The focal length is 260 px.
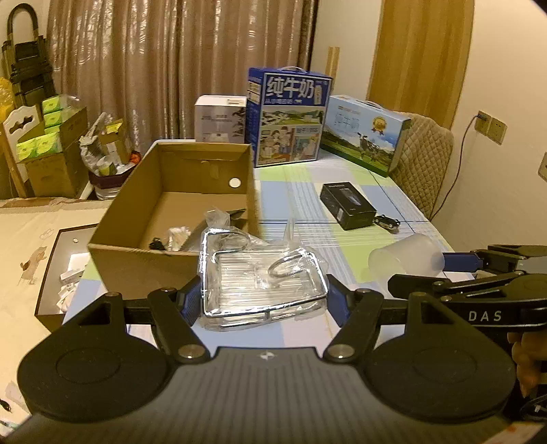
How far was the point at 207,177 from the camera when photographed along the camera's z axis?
0.565 metres

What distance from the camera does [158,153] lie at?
51.5cm

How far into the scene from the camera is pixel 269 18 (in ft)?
4.023

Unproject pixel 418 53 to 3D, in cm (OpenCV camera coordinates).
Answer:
(59.3, -63.8, 71.5)

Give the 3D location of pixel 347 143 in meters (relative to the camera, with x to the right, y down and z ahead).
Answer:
(0.276, -0.249, 0.821)

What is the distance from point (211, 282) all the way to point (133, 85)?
5.702 ft

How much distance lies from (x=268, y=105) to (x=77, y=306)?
24.21 inches

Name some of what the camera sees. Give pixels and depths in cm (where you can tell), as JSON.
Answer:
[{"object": "bagged wire rack", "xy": [262, 283]}, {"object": "cardboard box", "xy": [178, 205], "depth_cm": 54.3}]

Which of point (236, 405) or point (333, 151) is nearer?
point (236, 405)

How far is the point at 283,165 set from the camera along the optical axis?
0.754 m

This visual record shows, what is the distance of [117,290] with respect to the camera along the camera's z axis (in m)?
0.290

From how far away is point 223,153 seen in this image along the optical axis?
1.746ft

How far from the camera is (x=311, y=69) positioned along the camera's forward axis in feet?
4.634

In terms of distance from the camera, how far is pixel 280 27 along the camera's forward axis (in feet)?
4.171

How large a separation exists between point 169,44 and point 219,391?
170.6cm

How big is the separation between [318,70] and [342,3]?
1.528ft

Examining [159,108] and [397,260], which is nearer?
[397,260]
